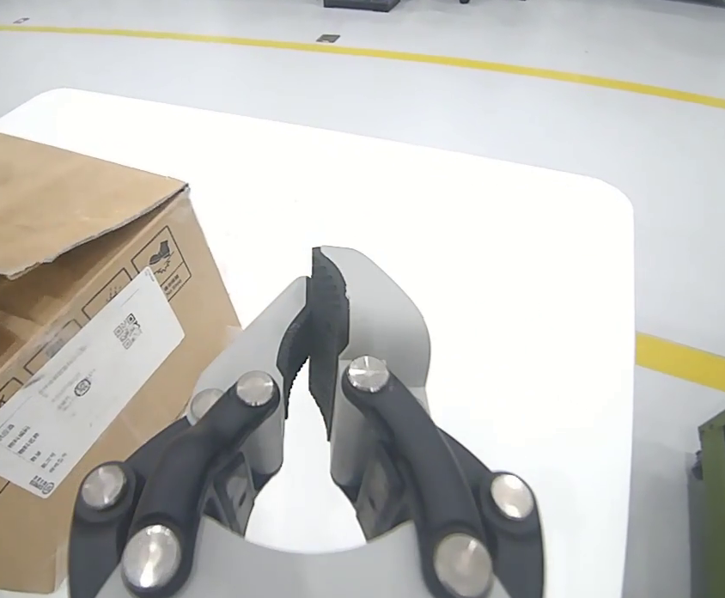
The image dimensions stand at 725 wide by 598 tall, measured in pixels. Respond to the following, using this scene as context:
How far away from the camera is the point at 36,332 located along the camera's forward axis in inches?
7.37

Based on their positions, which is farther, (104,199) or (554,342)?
(554,342)

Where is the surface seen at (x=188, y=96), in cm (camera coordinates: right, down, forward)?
(-87.2, -99.6, 191.0)

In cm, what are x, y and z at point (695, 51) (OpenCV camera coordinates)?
(172.3, -127.1, 213.6)

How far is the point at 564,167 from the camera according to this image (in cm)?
153.2

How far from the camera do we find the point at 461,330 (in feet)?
1.243

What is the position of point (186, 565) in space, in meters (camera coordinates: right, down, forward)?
(-0.024, 0.037, 0.055)

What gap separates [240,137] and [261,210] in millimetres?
172

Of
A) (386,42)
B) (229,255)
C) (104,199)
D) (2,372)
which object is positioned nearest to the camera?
(2,372)

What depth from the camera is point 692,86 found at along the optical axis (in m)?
1.915

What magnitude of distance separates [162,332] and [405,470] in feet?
0.804

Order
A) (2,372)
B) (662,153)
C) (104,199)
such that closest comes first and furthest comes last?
(2,372), (104,199), (662,153)

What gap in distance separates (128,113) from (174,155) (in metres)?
0.175

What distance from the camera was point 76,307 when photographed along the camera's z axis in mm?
202

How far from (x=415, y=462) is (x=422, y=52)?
2.465 m

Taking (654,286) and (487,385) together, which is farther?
(654,286)

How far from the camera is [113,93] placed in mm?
1962

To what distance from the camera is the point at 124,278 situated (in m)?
0.224

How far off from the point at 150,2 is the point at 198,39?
107.1cm

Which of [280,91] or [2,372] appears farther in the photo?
[280,91]

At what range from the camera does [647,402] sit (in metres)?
0.993

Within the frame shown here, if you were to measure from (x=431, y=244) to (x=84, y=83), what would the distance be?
2549mm

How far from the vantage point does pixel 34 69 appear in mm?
2206
